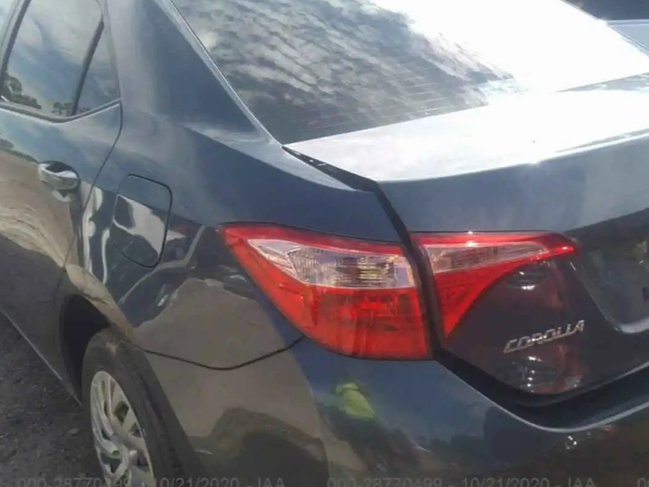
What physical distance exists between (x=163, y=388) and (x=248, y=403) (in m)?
0.36

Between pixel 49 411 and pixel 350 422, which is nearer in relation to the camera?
pixel 350 422

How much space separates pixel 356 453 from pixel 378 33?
1302mm

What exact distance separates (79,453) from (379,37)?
186 centimetres

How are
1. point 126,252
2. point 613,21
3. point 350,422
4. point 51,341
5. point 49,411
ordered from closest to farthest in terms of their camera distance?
point 350,422, point 126,252, point 51,341, point 49,411, point 613,21

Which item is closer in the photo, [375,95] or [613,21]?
[375,95]

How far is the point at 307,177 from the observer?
6.17 feet

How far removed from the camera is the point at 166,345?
2.16m

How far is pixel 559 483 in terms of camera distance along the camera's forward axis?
6.03ft

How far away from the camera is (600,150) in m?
1.90

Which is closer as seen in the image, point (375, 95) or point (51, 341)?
point (375, 95)

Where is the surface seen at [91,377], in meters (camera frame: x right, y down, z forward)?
(-0.70, 0.40, 2.64)

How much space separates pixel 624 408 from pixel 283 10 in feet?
4.74

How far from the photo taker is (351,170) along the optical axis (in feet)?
6.12

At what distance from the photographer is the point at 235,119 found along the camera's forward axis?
2.14 m

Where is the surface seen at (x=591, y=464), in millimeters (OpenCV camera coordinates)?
(565, 468, 1871)

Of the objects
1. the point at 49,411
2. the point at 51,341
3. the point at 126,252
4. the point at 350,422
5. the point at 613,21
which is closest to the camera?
the point at 350,422

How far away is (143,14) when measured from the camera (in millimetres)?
2504

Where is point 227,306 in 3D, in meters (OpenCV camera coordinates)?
(-0.22, 0.14, 1.95)

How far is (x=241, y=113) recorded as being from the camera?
216 cm

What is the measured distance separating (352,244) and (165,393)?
28.8 inches

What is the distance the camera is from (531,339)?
1.82 meters

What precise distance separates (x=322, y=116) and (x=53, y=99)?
1129 millimetres
